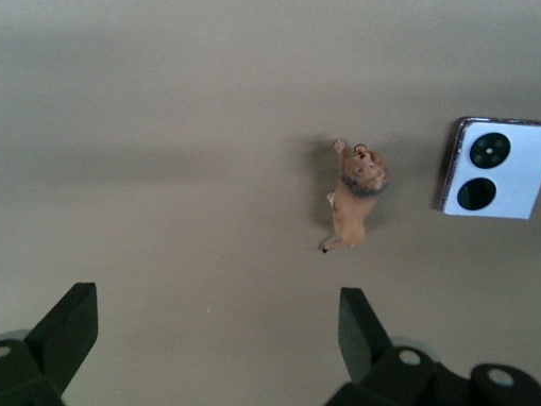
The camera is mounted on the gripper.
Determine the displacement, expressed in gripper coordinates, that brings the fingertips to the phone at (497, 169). Right 21.6 cm; up 3.6 cm; forward 17.3 cm.
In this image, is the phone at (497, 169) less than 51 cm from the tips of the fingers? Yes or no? Yes.
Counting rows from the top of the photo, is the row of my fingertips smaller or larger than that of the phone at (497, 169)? Larger.
